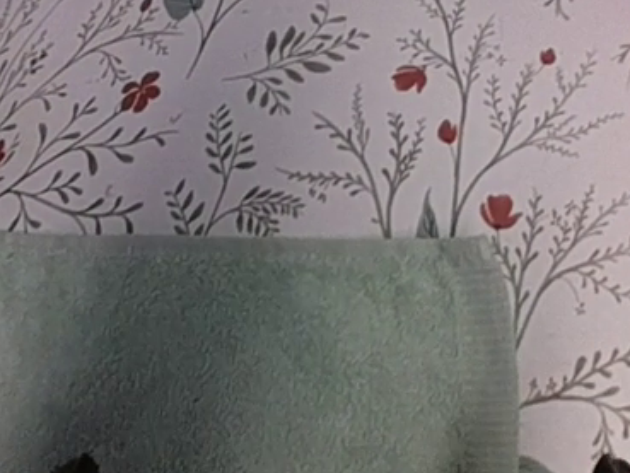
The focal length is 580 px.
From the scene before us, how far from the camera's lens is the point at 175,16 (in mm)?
228

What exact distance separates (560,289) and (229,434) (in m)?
0.105

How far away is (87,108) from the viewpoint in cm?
22.1

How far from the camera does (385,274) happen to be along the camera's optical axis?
171 millimetres

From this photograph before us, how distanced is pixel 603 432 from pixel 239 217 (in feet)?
0.422

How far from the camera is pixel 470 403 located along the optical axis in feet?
0.500

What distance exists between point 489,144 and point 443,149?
15 mm

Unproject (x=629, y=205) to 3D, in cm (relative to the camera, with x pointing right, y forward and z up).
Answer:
(9.6, 16.0, 0.9)

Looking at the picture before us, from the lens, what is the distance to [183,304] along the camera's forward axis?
0.596 ft

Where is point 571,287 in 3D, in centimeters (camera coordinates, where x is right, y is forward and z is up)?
(7.4, 15.6, -1.5)

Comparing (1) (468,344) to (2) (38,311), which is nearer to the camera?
(1) (468,344)

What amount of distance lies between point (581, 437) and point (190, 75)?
18.3 centimetres

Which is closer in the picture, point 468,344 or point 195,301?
point 468,344

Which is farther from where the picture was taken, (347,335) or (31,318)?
(31,318)

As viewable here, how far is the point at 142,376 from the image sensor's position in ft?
0.579

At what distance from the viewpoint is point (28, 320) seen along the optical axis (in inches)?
7.61

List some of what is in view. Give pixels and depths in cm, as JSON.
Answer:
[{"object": "bare floral worktop", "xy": [485, 24], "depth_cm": 19.3}, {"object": "green towel", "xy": [214, 417], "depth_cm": 16.7}]

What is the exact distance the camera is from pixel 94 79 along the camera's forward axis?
0.743 feet
